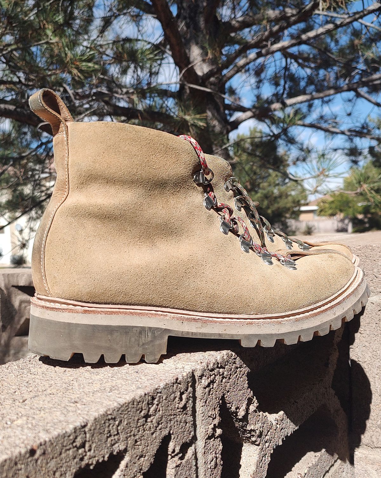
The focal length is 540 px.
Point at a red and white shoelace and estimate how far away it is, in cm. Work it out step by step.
Position in the image: (229, 211)
Opposite edges: (179, 136), (268, 263)
Size in the image = √((268 - 179)² + (263 - 136)²) = 155 px
True size ≈ 14.9 cm
Distance from the camera = focal length · true size / size in the image = 540 · 14.9 / 155 = 51.9 cm
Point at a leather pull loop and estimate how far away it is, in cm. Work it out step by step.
Position in the image: (50, 109)
Opposite edges: (35, 93), (65, 126)
Size in the image = √((65 - 35)² + (126 - 93)²) = 45 px
True size ≈ 3.8 cm
Distance from the camera = focal length · true size / size in the image = 540 · 3.8 / 45 = 45.6 cm
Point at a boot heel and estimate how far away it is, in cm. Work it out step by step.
Position in the image: (93, 339)
Opposite edges: (29, 330), (166, 347)
Size in the image = √((166 - 29)² + (347 - 330)²) = 138 px
True size ≈ 11.3 cm
Distance from the camera = focal length · true size / size in the image = 540 · 11.3 / 138 = 44.2 cm
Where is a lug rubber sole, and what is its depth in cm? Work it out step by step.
Position in the image: (163, 323)
Opposite edges: (31, 335), (359, 311)
Size in the image = √((359 - 31)² + (335 - 311)²) = 329 px
True size ≈ 27.8 cm
Distance from the camera = focal length · true size / size in the image = 540 · 27.8 / 329 = 45.6 cm
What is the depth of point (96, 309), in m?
0.449
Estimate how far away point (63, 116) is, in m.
0.466
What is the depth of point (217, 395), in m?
0.465
